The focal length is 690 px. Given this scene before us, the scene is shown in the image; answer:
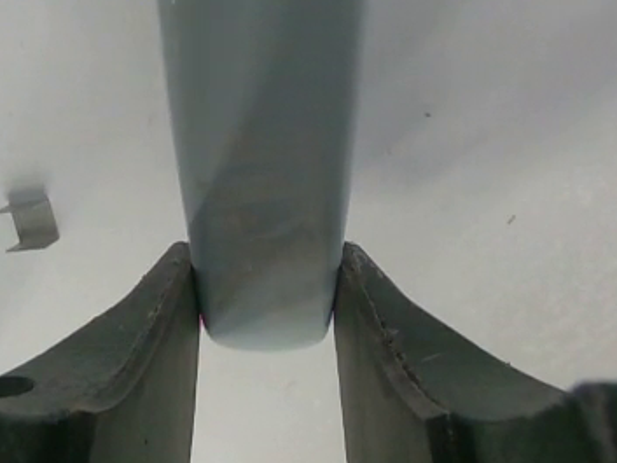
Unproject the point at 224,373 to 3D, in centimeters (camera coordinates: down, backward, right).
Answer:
(4.2, -20.7, -2.5)

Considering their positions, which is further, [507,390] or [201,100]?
[201,100]

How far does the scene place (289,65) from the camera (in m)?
0.091

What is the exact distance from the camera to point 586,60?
6.13 inches

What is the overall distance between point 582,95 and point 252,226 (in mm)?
89

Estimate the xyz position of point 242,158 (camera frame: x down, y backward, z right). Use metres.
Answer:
(-0.011, -0.105, -0.010)

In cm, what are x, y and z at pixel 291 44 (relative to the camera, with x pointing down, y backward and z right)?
(-2.5, -8.9, -0.2)

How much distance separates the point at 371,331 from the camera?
3.82 inches

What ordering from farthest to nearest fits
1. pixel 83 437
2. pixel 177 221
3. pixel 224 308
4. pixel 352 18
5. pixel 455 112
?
pixel 177 221
pixel 455 112
pixel 224 308
pixel 352 18
pixel 83 437

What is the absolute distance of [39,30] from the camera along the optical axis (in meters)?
0.182

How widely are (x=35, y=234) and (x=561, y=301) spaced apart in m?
0.150

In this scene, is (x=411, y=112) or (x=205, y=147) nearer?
(x=205, y=147)

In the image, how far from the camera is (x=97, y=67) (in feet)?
0.597

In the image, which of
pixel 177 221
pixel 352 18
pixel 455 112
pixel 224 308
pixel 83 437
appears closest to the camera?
pixel 83 437

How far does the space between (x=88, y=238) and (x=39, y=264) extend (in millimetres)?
21

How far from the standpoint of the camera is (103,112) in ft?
0.611

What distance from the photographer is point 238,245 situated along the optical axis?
121 mm

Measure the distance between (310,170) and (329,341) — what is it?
96mm

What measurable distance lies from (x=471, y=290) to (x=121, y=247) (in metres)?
0.099

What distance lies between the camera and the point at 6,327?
220 millimetres

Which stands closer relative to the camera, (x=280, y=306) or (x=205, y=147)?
(x=205, y=147)

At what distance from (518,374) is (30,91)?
160mm

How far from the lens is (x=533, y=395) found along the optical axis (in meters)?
0.072
